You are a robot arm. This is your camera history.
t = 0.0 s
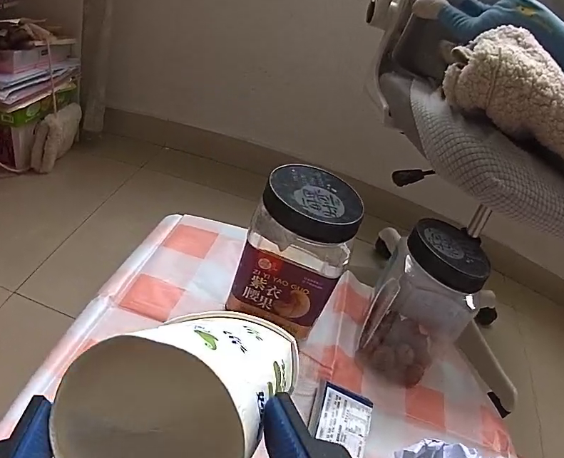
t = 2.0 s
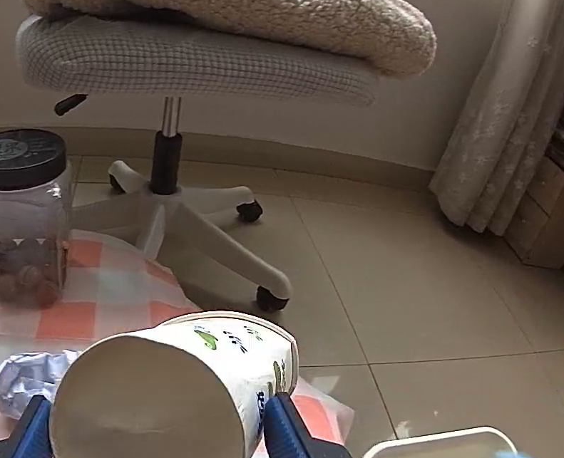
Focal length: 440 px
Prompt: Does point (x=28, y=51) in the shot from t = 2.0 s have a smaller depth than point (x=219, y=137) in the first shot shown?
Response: yes

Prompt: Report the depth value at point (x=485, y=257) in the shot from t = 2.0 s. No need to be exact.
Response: 54 inches

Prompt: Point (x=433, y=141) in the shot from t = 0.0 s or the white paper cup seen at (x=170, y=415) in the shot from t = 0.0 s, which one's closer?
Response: the white paper cup seen at (x=170, y=415) in the shot from t = 0.0 s

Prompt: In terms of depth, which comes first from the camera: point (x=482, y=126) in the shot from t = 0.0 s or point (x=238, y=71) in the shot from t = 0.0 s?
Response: point (x=482, y=126) in the shot from t = 0.0 s

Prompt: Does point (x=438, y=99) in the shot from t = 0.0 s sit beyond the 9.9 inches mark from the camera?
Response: yes

